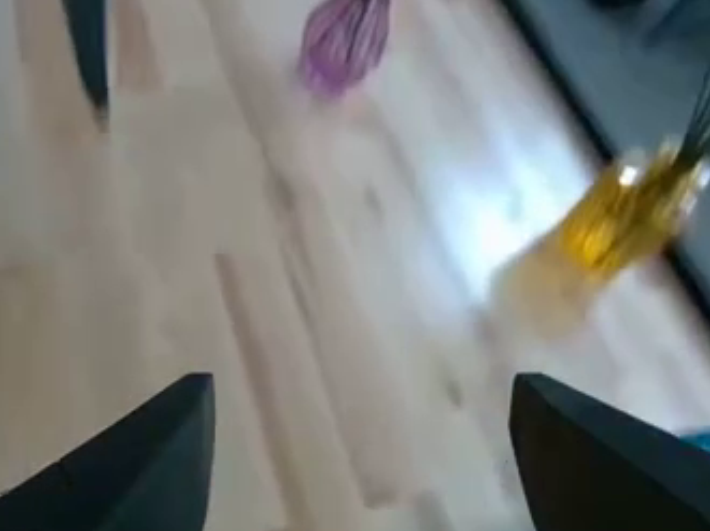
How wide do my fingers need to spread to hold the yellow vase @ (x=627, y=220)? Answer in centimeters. 6.6
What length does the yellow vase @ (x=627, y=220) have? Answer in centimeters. 10.1
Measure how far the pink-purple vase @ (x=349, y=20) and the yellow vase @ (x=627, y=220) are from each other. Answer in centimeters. 24.5
